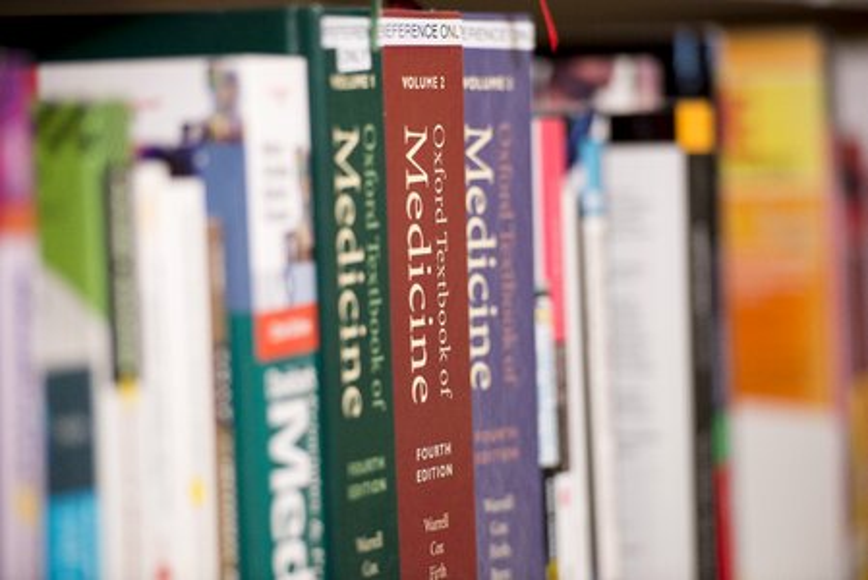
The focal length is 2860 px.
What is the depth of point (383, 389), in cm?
126.7
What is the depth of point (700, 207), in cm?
159.4
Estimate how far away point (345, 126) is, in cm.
124.7
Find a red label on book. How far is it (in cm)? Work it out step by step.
Location: (287, 333)
Opposite edges: (258, 345), (316, 319)
Apparent size = √((316 − 258)² + (345 − 319)²) = 64 px
True size ≈ 2.7 cm
Distance = focal length × true size ÷ apparent size = 2860 × 2.7 ÷ 64 = 120.7 cm
